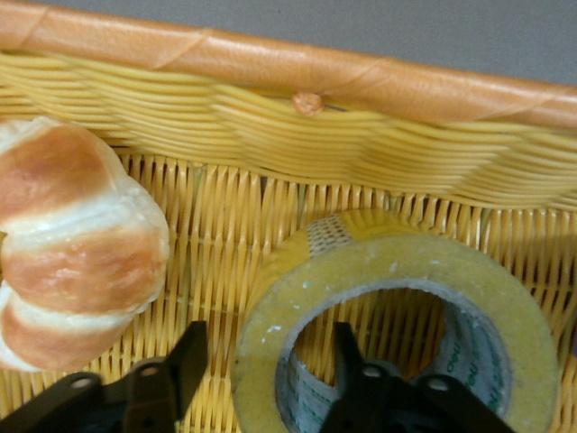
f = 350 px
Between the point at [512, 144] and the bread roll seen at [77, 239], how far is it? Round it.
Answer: Approximately 6 inches.
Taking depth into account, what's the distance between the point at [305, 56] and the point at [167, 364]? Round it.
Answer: approx 4 inches
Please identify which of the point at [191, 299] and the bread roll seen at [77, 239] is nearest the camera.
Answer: I'd say the bread roll seen at [77, 239].
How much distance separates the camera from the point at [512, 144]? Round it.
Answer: Roughly 4 inches from the viewpoint.
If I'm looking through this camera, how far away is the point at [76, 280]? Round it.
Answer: The point at [76, 280] sits about 4 inches away.
